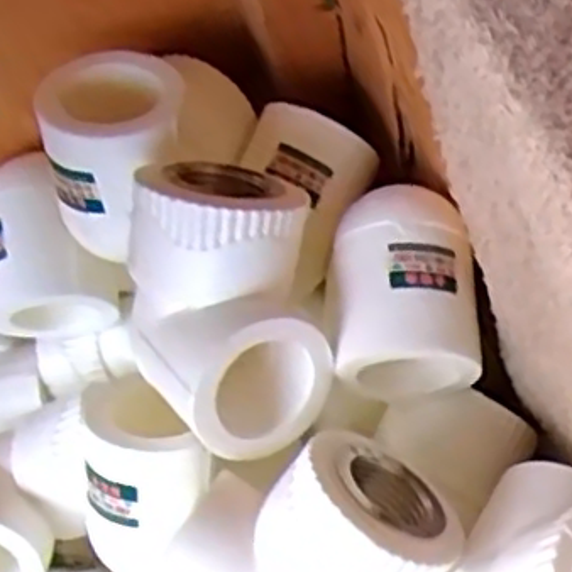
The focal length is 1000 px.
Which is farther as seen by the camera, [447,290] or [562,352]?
[447,290]

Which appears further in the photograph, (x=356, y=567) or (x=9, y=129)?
(x=9, y=129)

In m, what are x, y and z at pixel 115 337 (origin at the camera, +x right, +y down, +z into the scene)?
(-0.050, 0.015, 0.307)

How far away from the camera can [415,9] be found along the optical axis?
0.603 ft

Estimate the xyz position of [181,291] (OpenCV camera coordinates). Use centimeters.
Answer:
(-2.3, 0.1, 22.8)

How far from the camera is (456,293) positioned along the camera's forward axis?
22.8cm

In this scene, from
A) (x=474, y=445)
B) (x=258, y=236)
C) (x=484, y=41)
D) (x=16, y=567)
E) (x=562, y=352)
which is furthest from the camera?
(x=16, y=567)

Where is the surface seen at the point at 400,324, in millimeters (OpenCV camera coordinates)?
(26, 9, 225)

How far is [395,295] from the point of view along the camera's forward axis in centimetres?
22.6

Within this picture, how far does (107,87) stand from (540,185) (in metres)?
0.136

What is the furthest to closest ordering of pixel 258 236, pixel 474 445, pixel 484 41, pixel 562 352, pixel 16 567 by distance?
1. pixel 16 567
2. pixel 474 445
3. pixel 258 236
4. pixel 562 352
5. pixel 484 41

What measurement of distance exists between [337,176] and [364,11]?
0.044m

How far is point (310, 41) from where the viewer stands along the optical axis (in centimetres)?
27.6

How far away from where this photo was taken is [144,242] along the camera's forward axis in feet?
0.750

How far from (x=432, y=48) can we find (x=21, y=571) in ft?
0.592

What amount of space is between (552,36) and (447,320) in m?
0.078

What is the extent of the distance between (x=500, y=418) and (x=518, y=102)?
0.107m

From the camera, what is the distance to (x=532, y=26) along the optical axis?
167 mm

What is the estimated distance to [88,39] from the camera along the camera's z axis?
27.7cm

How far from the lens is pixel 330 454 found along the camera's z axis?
8.53 inches

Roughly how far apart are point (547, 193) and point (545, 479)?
8.4cm

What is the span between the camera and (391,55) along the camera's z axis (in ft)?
0.779

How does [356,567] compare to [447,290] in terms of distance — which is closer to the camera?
[356,567]
